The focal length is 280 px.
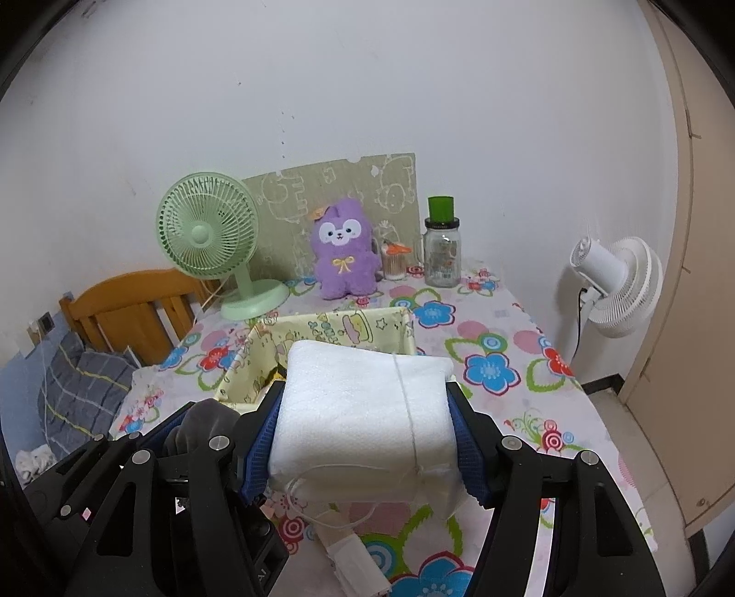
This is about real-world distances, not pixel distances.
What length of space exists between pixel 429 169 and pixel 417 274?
25.3 cm

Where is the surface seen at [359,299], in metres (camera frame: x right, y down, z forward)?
(-0.012, -0.031, 0.580)

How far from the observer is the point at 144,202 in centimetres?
58.5

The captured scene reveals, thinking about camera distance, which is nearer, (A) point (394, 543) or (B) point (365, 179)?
(A) point (394, 543)

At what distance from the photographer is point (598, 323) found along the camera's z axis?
1.803ft

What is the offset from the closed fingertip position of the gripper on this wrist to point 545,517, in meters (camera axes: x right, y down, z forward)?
(0.167, 0.154, 0.043)

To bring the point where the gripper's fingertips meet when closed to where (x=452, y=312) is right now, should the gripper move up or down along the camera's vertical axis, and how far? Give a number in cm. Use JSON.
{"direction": "up", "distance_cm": 4.1}

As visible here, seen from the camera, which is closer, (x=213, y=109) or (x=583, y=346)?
(x=213, y=109)

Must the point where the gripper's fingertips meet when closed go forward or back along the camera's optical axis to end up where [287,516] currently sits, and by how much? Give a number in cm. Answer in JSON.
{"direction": "forward", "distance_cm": 8.9}

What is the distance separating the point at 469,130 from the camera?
1.732ft

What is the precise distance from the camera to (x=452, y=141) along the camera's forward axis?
1.792 ft

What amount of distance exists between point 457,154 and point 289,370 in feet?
2.125

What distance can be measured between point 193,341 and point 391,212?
53.4cm

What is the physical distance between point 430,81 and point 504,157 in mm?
255

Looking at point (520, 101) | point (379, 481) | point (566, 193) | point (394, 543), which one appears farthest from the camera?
point (566, 193)

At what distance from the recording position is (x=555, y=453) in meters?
0.228

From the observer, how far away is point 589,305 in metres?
0.577

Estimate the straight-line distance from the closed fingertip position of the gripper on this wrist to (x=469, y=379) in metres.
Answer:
0.265

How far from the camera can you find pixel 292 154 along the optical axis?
0.566 m

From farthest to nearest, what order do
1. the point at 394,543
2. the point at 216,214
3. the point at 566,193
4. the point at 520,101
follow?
the point at 566,193 → the point at 520,101 → the point at 216,214 → the point at 394,543

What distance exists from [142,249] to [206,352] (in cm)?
49.9

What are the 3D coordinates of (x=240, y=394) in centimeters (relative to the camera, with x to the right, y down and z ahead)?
(-13.3, 8.5, 27.2)

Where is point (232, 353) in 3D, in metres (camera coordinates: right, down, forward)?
(-0.239, 0.071, 0.467)

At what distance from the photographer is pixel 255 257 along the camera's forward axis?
69.7 cm

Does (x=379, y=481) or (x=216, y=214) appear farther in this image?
(x=216, y=214)

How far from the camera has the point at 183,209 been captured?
40.7 centimetres

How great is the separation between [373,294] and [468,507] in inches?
17.73
